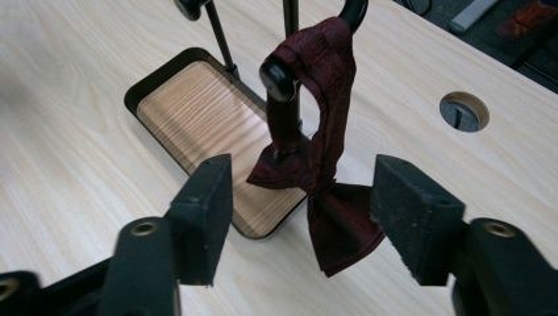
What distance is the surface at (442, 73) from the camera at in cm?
31
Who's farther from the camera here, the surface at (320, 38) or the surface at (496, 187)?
surface at (496, 187)
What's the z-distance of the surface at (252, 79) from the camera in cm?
32
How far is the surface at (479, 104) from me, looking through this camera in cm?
30
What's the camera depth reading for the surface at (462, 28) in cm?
112
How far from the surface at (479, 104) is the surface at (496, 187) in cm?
9
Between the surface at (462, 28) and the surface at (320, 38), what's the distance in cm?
135
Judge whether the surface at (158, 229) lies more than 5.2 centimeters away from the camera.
yes
